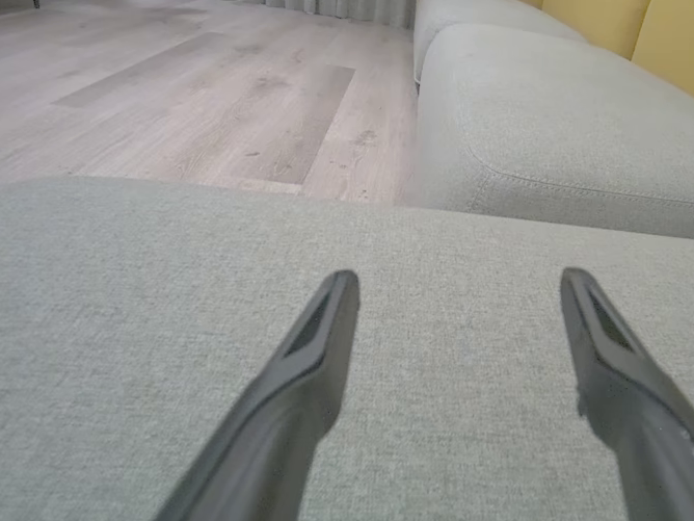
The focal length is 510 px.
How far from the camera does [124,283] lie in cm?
26.0

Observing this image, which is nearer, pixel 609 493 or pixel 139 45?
pixel 609 493

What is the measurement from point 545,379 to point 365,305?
90 mm

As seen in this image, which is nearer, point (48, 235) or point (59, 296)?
point (59, 296)

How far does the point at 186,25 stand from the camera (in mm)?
2585

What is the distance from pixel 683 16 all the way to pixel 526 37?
401 mm

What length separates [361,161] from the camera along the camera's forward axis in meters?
1.353

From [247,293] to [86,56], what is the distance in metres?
2.011

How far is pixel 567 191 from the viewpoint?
509mm

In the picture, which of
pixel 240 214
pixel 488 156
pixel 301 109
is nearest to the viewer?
pixel 240 214

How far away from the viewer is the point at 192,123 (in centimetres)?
147.1

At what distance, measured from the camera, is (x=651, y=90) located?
2.718ft

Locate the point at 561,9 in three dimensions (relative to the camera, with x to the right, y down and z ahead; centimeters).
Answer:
(90.7, -108.3, 200.7)

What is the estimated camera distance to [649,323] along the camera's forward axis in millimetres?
235

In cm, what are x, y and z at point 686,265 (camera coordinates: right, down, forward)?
(22.3, 0.4, 29.9)

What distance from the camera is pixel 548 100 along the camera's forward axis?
68.0 cm

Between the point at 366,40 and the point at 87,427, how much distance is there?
115.42 inches

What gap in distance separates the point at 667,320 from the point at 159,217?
292 mm

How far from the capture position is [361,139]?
148.6 cm

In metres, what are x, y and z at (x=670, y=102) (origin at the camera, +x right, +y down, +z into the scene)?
(0.549, -0.273, 0.769)

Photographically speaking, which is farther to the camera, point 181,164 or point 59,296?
point 181,164

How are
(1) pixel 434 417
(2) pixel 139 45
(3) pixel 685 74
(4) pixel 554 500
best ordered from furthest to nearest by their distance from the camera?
(2) pixel 139 45 > (3) pixel 685 74 > (1) pixel 434 417 > (4) pixel 554 500

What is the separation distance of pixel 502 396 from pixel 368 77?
2.071 metres
